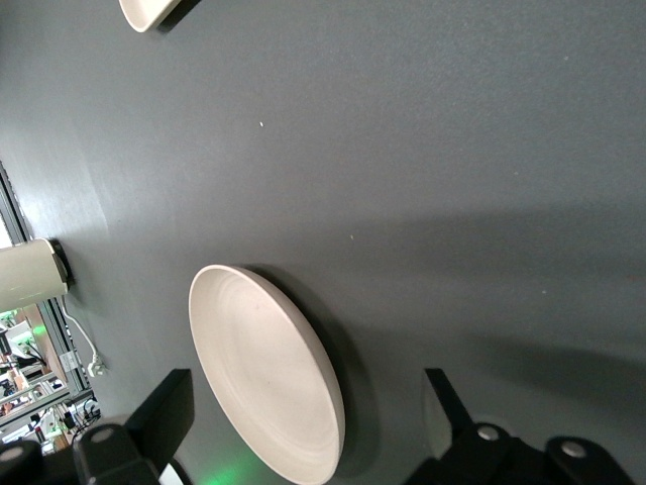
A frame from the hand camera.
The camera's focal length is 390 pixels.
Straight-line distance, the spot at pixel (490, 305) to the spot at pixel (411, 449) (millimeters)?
128
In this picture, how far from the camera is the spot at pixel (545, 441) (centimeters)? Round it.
19
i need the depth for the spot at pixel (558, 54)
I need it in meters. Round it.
0.14
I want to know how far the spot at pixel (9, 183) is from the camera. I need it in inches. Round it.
45
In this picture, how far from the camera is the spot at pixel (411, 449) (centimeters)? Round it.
26
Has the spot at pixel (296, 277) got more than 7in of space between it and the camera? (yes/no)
Yes.
